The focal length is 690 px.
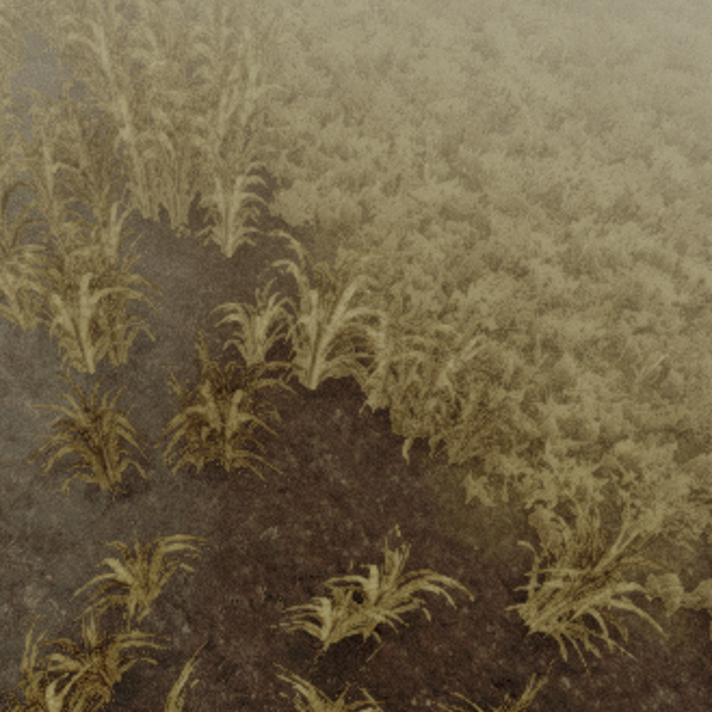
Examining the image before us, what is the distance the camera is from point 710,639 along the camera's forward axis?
20.0ft

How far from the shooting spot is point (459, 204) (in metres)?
8.12

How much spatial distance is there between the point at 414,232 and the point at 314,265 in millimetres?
2477

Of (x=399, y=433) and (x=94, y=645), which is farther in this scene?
(x=399, y=433)

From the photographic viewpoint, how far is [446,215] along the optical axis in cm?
831

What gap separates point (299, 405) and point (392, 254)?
1826 millimetres

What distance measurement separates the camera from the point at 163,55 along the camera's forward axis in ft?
22.0

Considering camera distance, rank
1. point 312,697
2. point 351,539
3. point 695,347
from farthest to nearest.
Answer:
1. point 695,347
2. point 351,539
3. point 312,697

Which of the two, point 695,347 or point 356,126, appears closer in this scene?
point 695,347

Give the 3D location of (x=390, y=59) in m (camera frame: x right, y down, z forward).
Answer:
(0.52, -4.50, 9.97)

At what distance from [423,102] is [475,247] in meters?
2.69

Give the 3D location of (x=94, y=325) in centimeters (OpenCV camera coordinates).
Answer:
(-224, -29, 585)

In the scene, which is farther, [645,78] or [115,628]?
[645,78]

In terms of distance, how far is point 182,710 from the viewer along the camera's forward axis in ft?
17.0

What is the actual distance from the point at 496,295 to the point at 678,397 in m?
1.99

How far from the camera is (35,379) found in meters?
6.35

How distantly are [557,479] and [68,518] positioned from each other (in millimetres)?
4138

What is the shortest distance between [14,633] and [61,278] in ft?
8.60

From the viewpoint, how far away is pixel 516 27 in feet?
35.7

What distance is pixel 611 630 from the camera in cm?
598

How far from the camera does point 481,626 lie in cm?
583

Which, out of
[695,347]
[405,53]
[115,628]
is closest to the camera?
[115,628]

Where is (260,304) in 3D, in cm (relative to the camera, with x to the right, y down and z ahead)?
(-82, -48, 590)
